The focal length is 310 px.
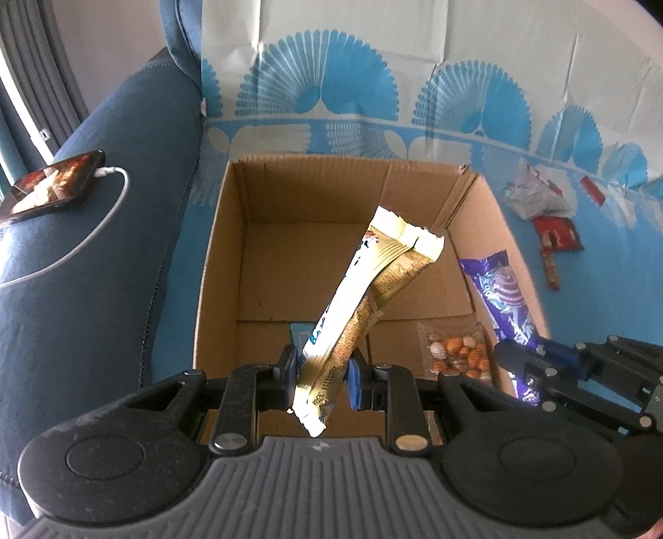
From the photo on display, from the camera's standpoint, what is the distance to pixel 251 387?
8.5cm

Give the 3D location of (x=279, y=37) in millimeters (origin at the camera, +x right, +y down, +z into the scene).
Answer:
(-72, -387, 386)

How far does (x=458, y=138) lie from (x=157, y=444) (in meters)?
0.60

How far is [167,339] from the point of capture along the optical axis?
31.8 cm

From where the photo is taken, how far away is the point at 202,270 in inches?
14.43

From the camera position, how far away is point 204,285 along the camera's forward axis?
0.725 feet

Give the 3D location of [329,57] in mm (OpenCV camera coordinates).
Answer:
(10, -360, 412)

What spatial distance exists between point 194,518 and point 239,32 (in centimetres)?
56.4

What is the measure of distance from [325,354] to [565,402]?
0.387ft

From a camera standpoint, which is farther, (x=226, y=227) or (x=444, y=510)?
(x=226, y=227)

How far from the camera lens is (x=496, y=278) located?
0.17 meters

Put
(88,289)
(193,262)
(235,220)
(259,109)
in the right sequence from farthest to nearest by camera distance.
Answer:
(259,109), (193,262), (235,220), (88,289)

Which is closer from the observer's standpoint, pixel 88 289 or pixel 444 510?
pixel 444 510

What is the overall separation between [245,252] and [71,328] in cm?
21.4

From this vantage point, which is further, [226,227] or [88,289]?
[226,227]

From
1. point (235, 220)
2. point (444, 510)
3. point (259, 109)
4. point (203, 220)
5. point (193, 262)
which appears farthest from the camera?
point (259, 109)

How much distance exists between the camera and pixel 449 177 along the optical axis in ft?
1.05

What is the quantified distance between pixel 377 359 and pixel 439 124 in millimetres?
428

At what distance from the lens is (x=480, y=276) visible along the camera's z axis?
173mm

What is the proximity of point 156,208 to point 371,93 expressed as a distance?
0.38 meters

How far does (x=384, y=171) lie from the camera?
1.046 ft

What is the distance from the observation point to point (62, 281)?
0.642 ft

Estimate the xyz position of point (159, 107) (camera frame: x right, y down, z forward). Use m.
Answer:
(-0.238, -0.247, 0.353)
